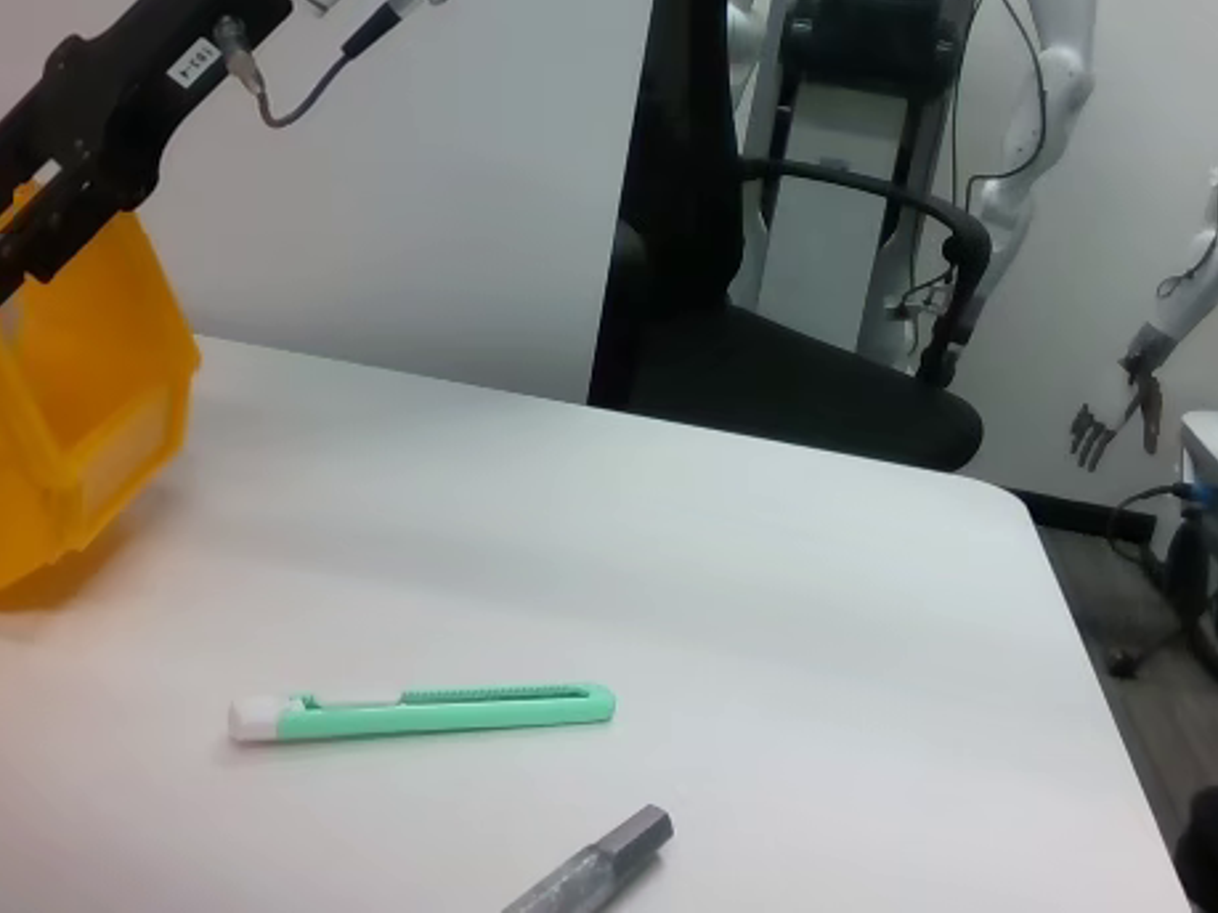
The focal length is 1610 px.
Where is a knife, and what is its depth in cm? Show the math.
Location: (423, 707)
Endpoints: (229, 721), (613, 700)
Span in the image = sqrt((613 - 229)^2 + (721 - 700)^2) = 385 px
Physical span: about 12.5 cm
Distance = focal length * physical span / span in the image = 1610 * 12.5 / 385 = 52.3 cm
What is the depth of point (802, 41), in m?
2.502
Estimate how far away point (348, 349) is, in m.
0.897
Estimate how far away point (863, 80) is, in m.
2.521
